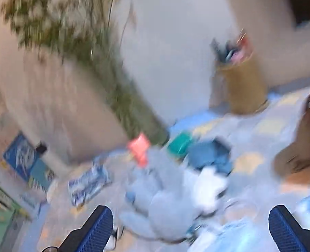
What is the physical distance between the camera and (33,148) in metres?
0.629

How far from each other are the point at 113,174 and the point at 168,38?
1.108ft

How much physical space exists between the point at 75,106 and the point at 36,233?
0.386 metres

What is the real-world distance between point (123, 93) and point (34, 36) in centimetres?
24.4

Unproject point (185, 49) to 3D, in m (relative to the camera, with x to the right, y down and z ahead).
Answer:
(0.063, -0.173, 0.450)

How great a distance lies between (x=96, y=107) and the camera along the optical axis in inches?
22.09

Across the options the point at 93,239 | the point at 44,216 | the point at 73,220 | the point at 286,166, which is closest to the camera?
the point at 93,239

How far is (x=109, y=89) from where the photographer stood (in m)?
0.447

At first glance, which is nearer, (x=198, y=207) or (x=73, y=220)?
(x=198, y=207)

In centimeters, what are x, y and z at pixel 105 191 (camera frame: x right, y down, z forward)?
(-11.7, 14.6, 45.8)

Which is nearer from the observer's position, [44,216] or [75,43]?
[75,43]

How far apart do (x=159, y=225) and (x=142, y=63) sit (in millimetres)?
356

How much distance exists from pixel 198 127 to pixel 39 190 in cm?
53.0

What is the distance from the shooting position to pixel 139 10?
412 mm

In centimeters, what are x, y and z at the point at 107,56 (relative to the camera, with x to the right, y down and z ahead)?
(-9.8, -14.0, 40.0)

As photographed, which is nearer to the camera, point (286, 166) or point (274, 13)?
point (286, 166)

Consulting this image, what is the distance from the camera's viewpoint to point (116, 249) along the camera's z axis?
311 millimetres

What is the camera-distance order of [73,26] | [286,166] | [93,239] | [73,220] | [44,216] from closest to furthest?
[93,239], [286,166], [73,26], [73,220], [44,216]

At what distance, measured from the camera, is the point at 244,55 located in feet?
1.205

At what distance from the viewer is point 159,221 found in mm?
260

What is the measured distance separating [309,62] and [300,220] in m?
0.431

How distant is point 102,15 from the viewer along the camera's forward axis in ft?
1.202

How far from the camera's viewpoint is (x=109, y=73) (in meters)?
0.424
